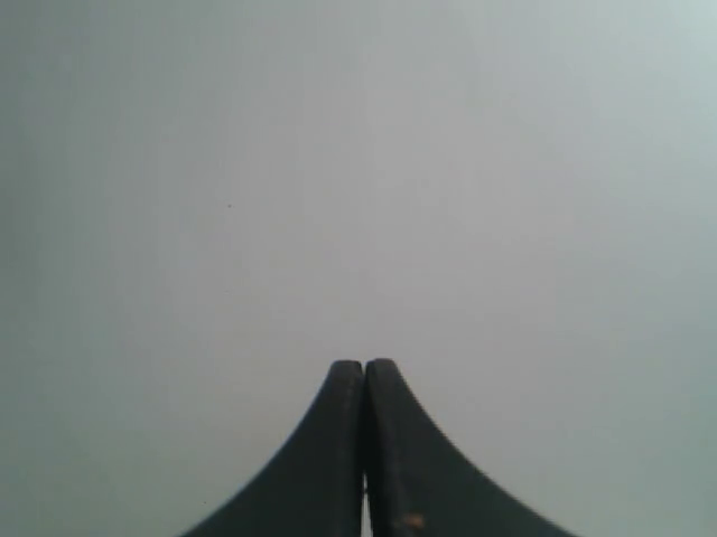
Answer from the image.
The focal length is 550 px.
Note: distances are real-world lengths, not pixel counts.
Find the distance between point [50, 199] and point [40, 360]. approx 0.194 m
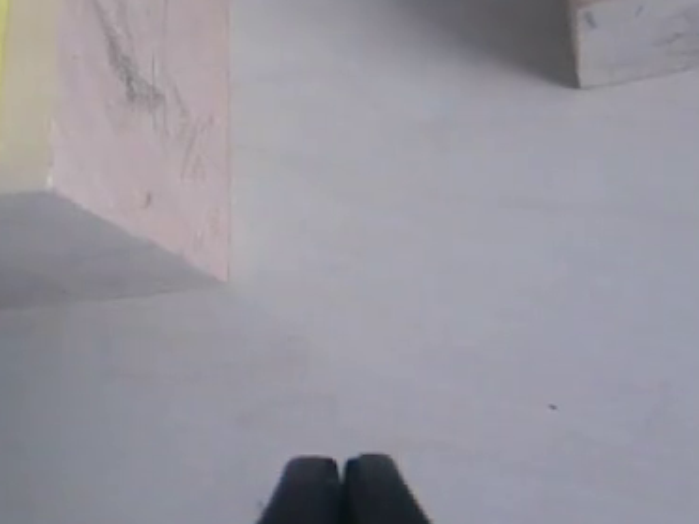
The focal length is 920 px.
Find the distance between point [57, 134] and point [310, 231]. approx 0.080 m
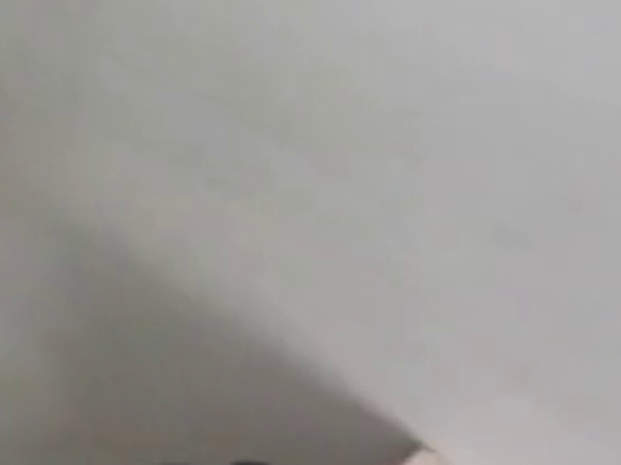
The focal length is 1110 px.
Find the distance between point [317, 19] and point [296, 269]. approx 0.036 m
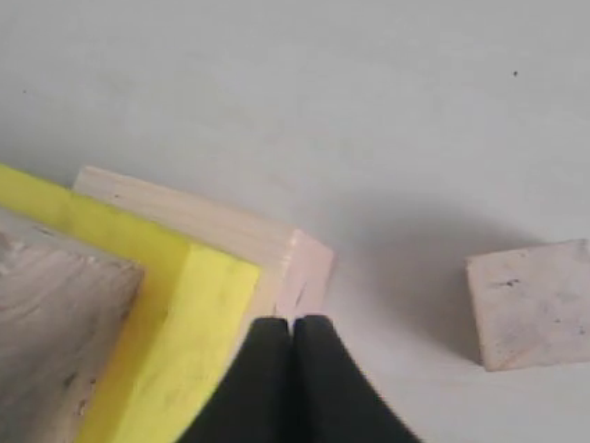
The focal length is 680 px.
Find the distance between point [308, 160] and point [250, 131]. approx 0.031 m
